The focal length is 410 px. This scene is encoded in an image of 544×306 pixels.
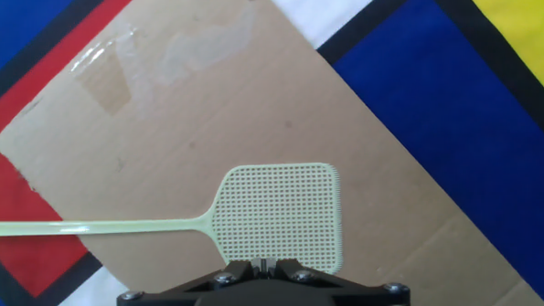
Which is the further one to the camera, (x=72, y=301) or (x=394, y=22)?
(x=72, y=301)

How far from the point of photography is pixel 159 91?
39.2 cm

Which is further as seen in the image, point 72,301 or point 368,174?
point 72,301

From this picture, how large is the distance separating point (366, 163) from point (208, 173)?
0.489 feet

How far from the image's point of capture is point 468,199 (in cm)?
38.6

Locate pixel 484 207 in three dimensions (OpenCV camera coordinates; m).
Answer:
(0.197, 0.051, 0.385)

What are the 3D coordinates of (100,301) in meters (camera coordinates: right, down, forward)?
(-0.171, 0.148, 0.412)

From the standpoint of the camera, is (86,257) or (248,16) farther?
(86,257)

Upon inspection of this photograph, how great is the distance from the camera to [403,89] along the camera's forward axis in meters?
0.38

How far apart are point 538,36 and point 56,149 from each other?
0.46 meters

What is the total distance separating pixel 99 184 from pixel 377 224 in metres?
0.27

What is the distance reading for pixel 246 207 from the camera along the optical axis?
0.39m

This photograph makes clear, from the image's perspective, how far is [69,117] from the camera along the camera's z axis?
399 mm

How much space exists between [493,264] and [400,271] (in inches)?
3.35

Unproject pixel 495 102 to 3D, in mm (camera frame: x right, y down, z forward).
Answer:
(204, -46, 380)

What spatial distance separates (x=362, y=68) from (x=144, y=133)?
8.45 inches

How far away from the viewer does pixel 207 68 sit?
389 millimetres

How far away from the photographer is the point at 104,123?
0.40 m

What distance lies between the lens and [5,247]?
1.359 ft

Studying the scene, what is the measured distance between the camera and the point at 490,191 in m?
0.38

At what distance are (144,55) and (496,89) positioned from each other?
327 mm
